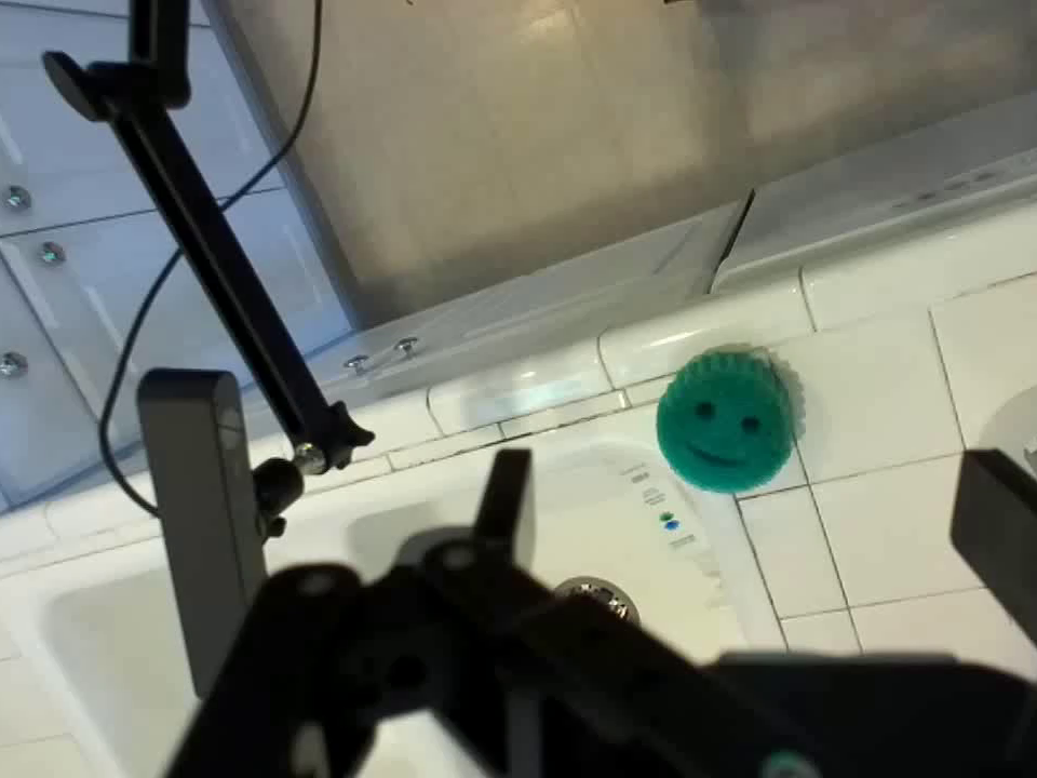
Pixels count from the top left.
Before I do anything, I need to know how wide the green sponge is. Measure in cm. 9.4 cm.
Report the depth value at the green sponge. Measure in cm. 55.8 cm.
